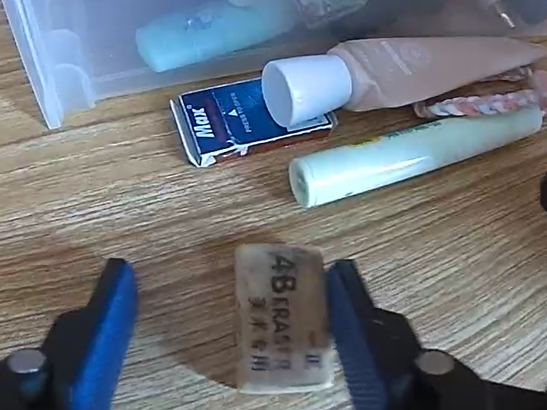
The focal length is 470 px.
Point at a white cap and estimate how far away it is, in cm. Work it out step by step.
Position in the image: (303, 87)
Edge pixels: (264, 99), (349, 71)
Size in pixels = √((349 − 264)² + (99 − 71)²) = 89 px
Actual size ≈ 2.9 cm
Depth = focal length × actual size / size in pixels = 470 × 2.9 / 89 = 15.3 cm
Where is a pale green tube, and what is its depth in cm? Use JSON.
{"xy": [346, 171], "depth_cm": 13.6}
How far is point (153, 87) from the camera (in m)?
0.165
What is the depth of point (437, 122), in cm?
14.9
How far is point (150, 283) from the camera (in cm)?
12.7
